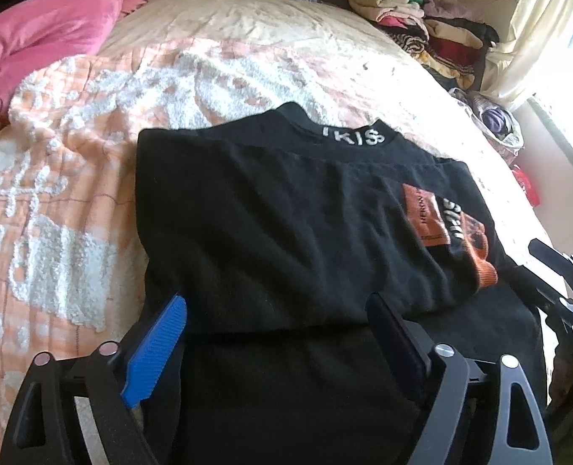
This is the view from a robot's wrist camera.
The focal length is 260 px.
Which of the point at x=137, y=332 and the point at x=256, y=374 is at the front, depth-wise? The point at x=137, y=332.
Estimate how far from the lens the point at x=299, y=404 is. Approx. 12.1 cm.
hey which is further back, the point at x=183, y=48 or the point at x=310, y=336 The point at x=183, y=48.
Tell me: the point at x=418, y=203 or the point at x=439, y=161, which is nearer the camera? The point at x=418, y=203.
In three-dimensional space, how far apart are the point at x=137, y=332 and the point at x=299, y=404? Approx. 9.9 cm.
